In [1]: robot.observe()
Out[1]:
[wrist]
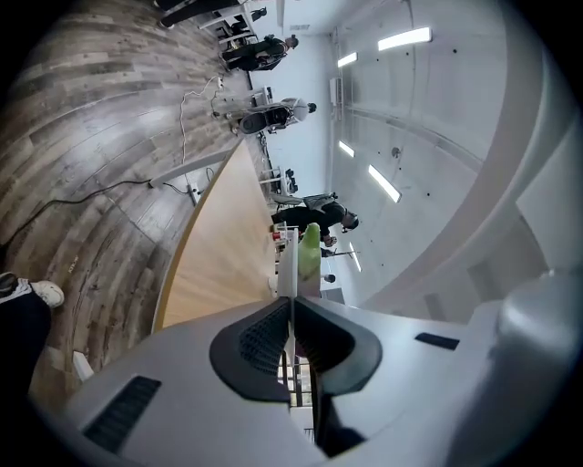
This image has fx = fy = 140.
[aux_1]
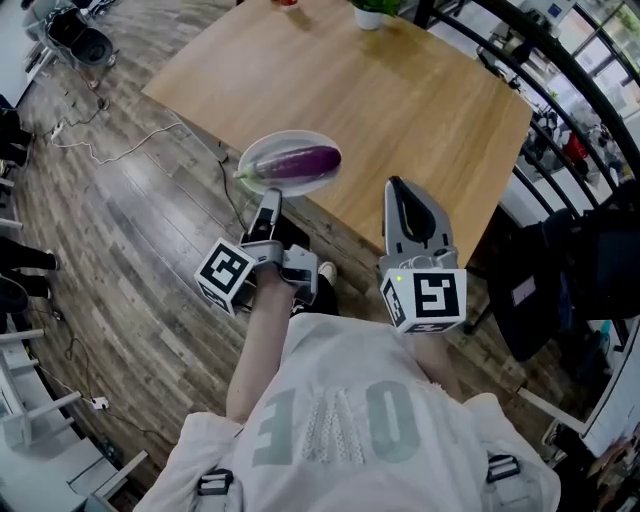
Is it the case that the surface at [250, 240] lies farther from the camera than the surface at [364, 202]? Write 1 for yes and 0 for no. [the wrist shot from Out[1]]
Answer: 0
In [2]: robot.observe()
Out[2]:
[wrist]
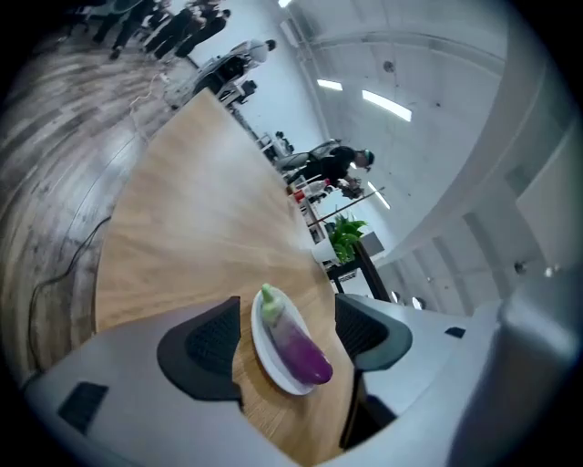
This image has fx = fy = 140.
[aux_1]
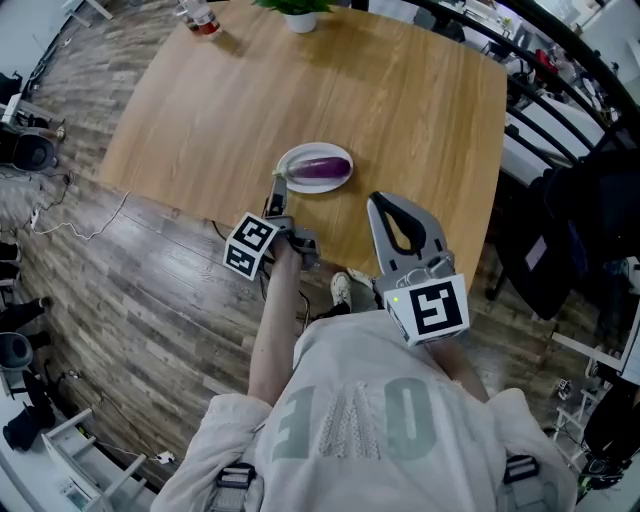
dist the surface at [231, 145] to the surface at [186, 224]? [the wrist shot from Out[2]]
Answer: 0.30 m.
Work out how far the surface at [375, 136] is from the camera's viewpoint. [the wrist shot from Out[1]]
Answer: 3.12 m.
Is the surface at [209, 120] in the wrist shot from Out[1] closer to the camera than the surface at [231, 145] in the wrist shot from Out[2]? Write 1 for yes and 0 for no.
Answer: 0
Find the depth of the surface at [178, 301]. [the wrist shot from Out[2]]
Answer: 0.08 m.
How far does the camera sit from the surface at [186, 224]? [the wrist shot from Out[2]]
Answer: 0.12 m.
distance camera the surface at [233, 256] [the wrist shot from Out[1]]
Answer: 0.41 m.
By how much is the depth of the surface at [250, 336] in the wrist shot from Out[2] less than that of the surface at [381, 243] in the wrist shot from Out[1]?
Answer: 3.84 m.
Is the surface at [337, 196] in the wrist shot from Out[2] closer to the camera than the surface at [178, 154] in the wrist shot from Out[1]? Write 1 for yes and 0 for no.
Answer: 0
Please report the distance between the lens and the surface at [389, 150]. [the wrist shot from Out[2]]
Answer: 3.14 m.
